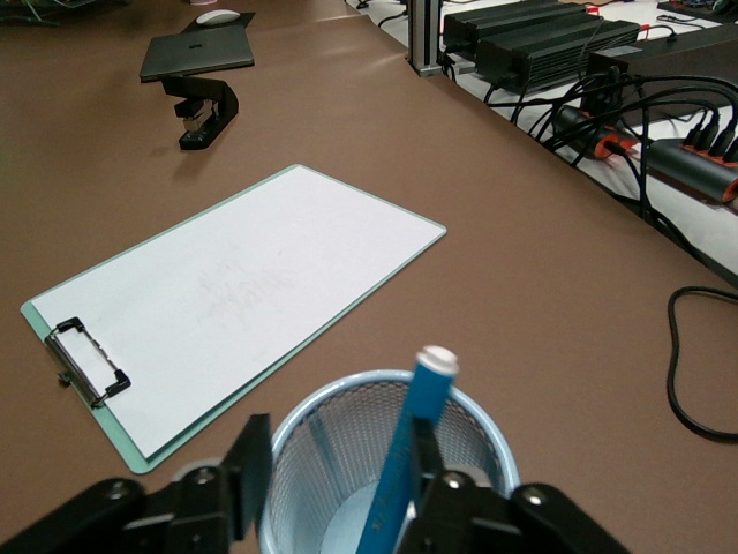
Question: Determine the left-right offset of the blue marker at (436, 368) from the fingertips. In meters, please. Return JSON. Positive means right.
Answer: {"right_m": 0.033}

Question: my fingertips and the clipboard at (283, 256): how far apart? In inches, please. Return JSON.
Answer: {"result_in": 10.1}

